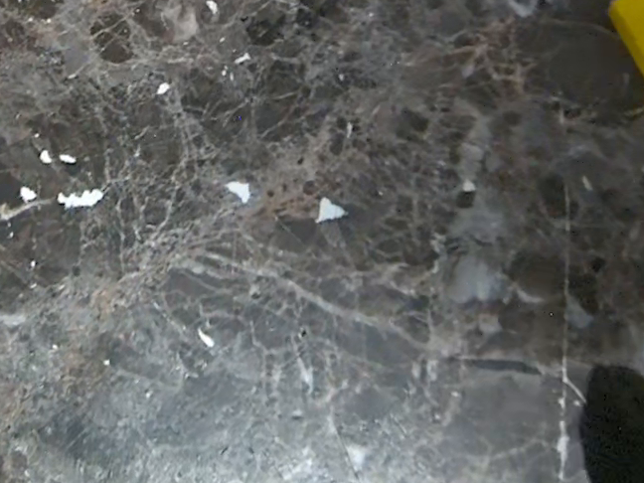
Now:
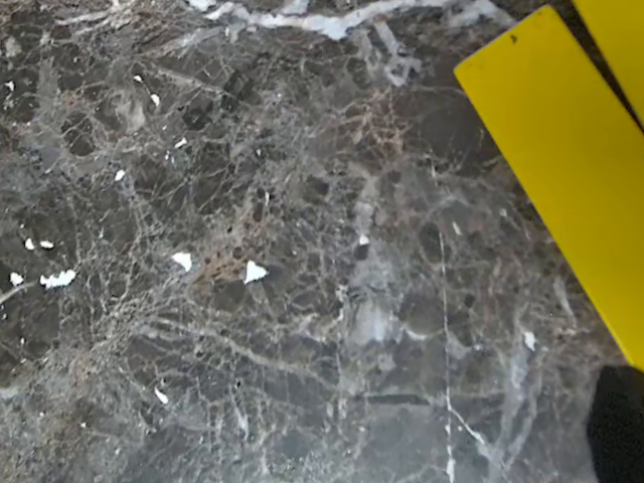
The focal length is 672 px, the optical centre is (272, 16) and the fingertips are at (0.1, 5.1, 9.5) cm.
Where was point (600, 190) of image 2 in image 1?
out of view
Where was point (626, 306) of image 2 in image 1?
out of view
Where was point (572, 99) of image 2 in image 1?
out of view
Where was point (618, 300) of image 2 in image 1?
out of view
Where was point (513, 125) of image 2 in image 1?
out of view
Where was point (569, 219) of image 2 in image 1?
out of view
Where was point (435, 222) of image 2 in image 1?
[559, 174]
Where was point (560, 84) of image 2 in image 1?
out of view
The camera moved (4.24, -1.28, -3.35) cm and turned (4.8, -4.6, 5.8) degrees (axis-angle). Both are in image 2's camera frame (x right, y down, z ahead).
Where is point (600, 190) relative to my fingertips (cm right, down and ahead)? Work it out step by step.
Match in image 1: out of view, so can't triangulate
Depth by eye ≈ 16.0 cm
Right of the camera ≈ 7.8 cm
Down from the camera ≈ 3.9 cm
Offset = (right, down, depth) - fingertips = (7.8, 3.9, 16.0) - (0.1, 5.1, 9.5) = (7.7, -1.2, 6.5) cm
If I closed now, would that point be between the fingertips? no
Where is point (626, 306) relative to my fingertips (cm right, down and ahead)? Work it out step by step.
Match in image 1: out of view, so can't triangulate
Depth by eye ≈ 15.2 cm
Right of the camera ≈ 8.0 cm
Down from the camera ≈ 6.1 cm
Offset = (right, down, depth) - fingertips = (8.0, 6.1, 15.2) - (0.1, 5.1, 9.5) = (7.9, 1.0, 5.7) cm
If I closed now, would that point be between the fingertips? no
